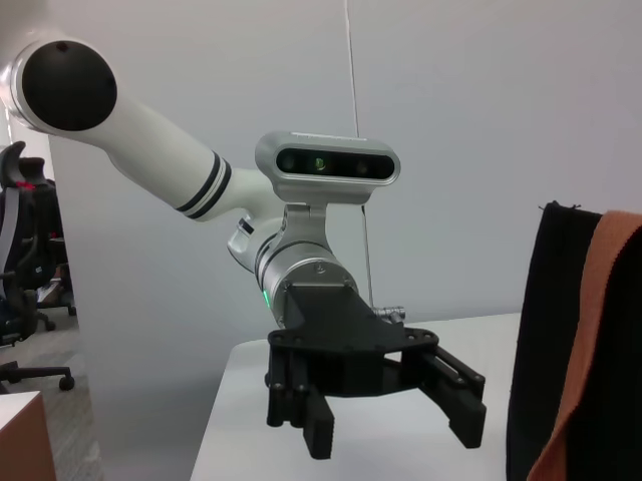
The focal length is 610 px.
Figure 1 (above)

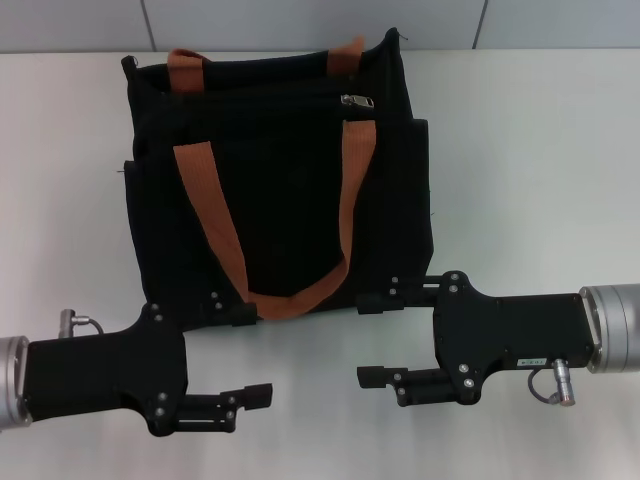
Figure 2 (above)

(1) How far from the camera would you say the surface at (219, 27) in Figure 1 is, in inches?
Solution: Approx. 30.3 in
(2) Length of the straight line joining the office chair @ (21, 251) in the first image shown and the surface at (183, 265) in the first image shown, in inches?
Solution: Approx. 76.3 in
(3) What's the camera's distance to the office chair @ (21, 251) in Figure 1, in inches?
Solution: Approx. 96.8 in
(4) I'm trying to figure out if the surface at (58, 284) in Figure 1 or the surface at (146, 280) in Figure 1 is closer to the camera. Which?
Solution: The surface at (146, 280) in Figure 1
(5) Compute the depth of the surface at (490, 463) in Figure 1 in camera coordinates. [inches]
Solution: Approx. 19.3 in
